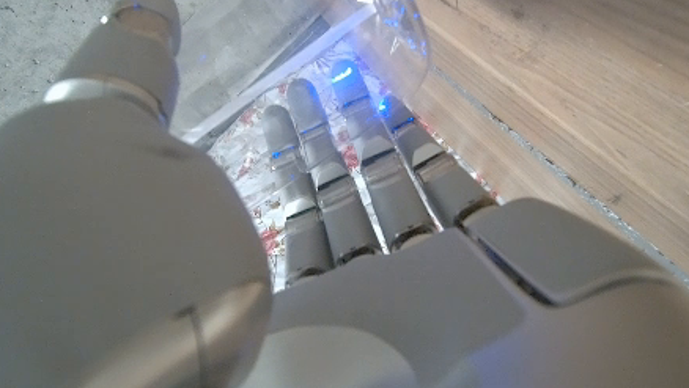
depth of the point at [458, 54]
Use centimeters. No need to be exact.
29 centimeters
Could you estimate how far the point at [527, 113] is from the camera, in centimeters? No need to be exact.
26 centimeters
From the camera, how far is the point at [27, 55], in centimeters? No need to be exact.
65 centimeters
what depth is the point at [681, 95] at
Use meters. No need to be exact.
0.14 meters
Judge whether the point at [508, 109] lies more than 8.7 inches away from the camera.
Yes
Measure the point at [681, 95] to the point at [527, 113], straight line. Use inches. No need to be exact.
5 inches
